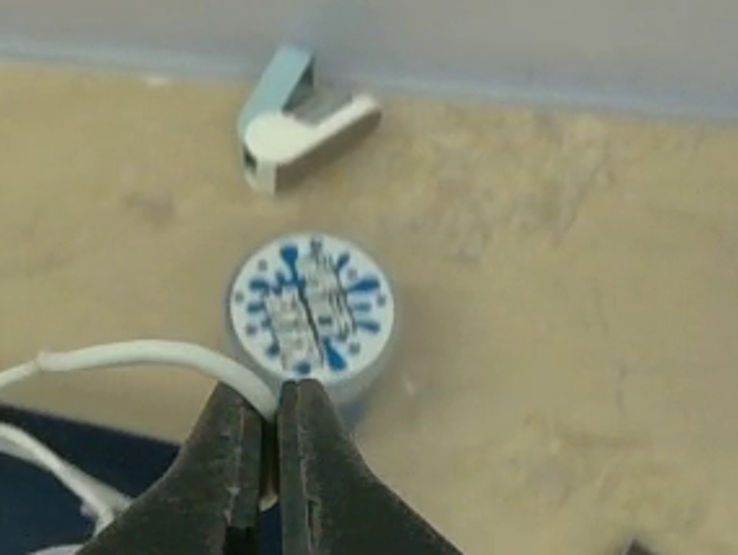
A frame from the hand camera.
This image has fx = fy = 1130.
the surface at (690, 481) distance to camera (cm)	46.5
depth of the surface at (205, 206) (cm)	49.2
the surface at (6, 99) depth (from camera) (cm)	50.2
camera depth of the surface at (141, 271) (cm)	47.4
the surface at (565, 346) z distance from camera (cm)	48.5
